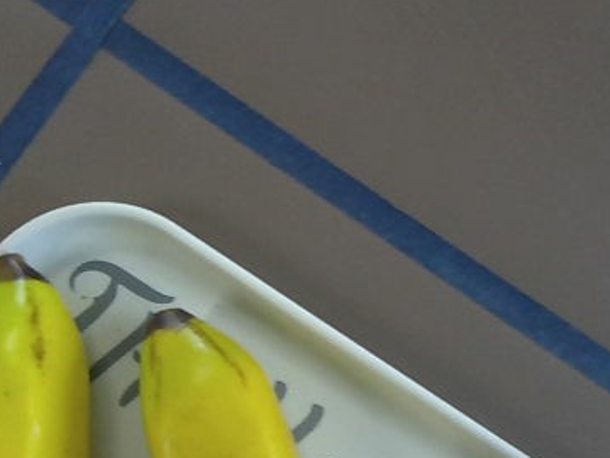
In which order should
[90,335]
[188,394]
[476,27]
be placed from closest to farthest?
1. [188,394]
2. [90,335]
3. [476,27]

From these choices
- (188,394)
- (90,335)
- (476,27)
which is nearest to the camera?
(188,394)

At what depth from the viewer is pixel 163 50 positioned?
0.733 ft

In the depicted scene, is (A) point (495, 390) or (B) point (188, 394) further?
(A) point (495, 390)

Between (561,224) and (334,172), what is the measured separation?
0.07 m

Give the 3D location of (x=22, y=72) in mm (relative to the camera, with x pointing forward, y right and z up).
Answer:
(223, -79, 44)

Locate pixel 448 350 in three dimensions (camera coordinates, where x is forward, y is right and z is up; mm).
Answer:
(217, 40, -34)

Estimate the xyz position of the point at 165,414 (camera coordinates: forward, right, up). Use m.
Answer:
(0.182, -0.032, -0.043)

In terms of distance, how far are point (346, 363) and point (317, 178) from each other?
5.2 centimetres

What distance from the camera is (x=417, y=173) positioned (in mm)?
222

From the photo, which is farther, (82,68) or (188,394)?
(82,68)

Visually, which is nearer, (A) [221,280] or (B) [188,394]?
(B) [188,394]

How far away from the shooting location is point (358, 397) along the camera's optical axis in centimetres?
21.1

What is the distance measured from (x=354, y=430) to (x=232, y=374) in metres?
0.04

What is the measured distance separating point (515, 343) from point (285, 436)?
2.86 inches

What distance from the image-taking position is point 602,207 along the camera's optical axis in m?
0.23

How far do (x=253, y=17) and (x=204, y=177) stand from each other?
47 mm

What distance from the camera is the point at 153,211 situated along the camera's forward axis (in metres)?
0.22

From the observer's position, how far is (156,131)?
0.22 metres

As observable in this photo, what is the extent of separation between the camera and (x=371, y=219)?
0.22m

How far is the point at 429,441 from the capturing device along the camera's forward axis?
0.694 feet

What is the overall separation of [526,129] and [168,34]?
0.10 meters

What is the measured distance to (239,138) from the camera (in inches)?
8.74
